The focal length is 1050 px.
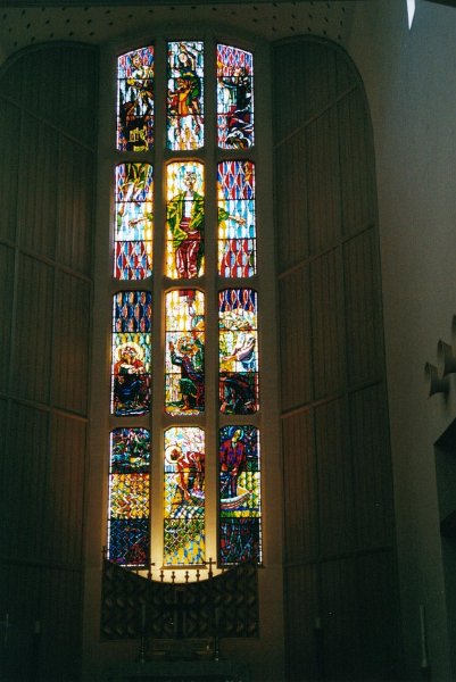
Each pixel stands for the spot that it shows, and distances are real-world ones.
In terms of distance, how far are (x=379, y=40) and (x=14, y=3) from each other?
6.16m

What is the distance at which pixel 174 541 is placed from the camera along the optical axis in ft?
46.9

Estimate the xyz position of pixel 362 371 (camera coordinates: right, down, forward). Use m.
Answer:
(1.71, 0.38, 13.39)

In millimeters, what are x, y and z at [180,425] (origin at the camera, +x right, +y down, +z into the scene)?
(-673, 1194, 14781)

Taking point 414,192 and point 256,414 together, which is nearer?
point 414,192

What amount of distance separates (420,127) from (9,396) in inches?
240

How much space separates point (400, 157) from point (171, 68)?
18.3 feet

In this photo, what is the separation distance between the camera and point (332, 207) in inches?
569

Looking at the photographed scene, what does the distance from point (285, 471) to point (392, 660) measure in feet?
9.95

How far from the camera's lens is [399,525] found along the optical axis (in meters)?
12.3

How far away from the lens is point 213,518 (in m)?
14.4

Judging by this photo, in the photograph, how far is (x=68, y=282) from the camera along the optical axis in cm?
1486

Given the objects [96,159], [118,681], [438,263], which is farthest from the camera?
[96,159]

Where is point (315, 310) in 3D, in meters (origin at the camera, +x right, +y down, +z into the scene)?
(1.20, -0.41, 14.41)

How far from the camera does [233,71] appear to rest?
16.4m

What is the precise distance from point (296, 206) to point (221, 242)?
50.4 inches

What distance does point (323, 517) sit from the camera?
44.4 ft

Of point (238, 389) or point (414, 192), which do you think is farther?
point (238, 389)

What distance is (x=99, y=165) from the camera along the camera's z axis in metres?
15.8

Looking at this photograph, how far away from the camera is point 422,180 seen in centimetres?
1073

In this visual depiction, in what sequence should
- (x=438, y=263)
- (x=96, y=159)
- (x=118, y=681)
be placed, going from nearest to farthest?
1. (x=438, y=263)
2. (x=118, y=681)
3. (x=96, y=159)

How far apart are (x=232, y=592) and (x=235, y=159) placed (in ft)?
21.1

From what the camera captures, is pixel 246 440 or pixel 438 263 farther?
pixel 246 440
